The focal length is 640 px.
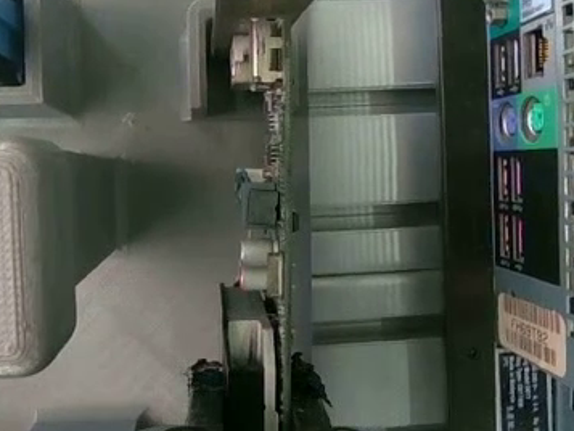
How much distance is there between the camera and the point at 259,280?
0.157 meters

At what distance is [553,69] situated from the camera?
0.174m

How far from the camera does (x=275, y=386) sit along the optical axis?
13.8cm

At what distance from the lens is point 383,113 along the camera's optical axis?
22.3cm

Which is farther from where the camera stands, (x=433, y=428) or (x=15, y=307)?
(x=433, y=428)

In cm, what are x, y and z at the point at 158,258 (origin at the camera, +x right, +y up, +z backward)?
(-4.4, -1.4, -21.2)

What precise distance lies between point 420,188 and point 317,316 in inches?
2.25

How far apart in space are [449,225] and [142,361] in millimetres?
113

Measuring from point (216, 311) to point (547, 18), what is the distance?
13.3cm

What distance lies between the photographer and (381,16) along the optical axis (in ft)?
0.724

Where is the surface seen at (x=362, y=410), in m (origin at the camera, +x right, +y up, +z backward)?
(0.026, -0.069, -0.229)

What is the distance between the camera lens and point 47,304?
0.239 feet

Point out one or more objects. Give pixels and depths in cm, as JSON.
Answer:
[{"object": "gpu", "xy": [258, 338], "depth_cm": 14.4}]

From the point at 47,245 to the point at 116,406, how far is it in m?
0.156

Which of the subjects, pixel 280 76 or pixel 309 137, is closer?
pixel 280 76

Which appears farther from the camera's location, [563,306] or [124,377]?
[124,377]

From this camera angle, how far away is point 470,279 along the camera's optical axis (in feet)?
0.707

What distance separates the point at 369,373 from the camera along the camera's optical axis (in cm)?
22.9
